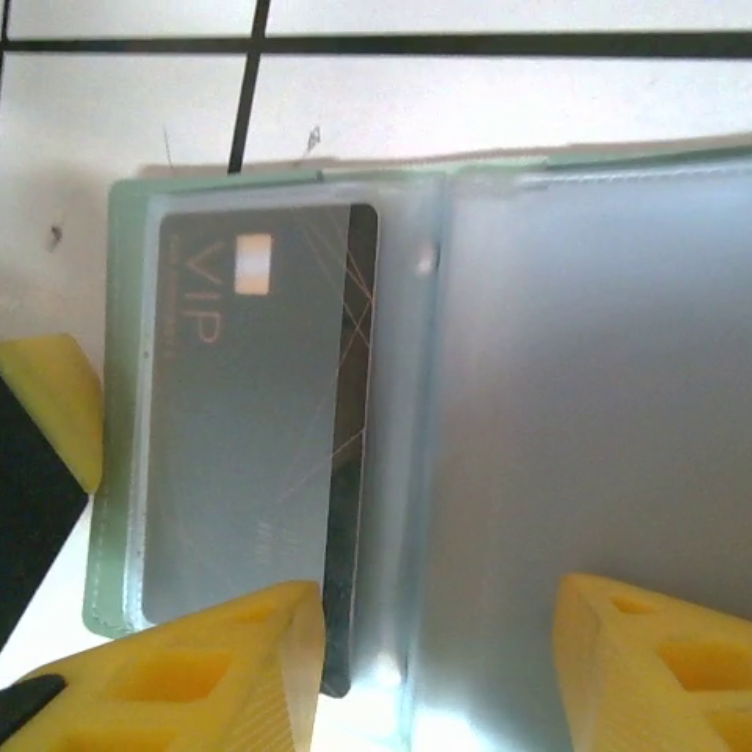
Query: Which half of the frame is the worse place to drop a tool that must not touch the part of the sage-green card holder at pixel <663, 376>, right or left? Format: JSON
Result: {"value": "right"}
Query: Turning the picture 90 degrees anticlockwise into portrait, which half would hold the sage-green card holder at pixel <663, 376>, the bottom or top? Format: JSON
Result: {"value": "top"}
Query: Want the dark grey VIP credit card at pixel <248, 423> farther from the image centre? Push it from which side, right or left? Format: JSON
Result: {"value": "right"}
